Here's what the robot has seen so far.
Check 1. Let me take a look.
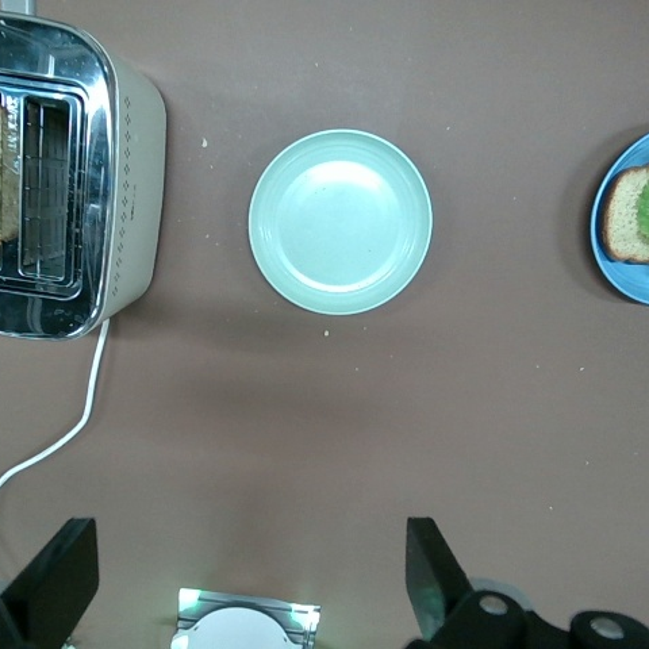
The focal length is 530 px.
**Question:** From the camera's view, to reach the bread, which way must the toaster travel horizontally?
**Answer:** right

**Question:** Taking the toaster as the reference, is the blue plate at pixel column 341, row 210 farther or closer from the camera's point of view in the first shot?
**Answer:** farther

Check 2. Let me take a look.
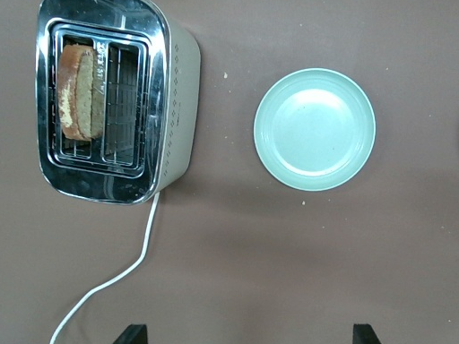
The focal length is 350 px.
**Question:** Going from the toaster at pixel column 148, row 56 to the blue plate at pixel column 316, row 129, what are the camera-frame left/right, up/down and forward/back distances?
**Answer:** 215 mm right, then 45 mm down, then 190 mm forward

